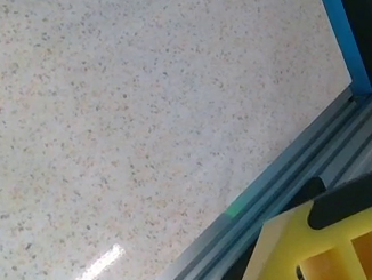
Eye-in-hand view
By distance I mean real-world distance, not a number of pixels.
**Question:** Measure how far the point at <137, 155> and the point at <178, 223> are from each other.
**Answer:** 78 millimetres.

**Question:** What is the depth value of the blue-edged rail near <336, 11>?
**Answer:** 635 millimetres.

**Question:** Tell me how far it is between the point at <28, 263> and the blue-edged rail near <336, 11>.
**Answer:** 524 millimetres.

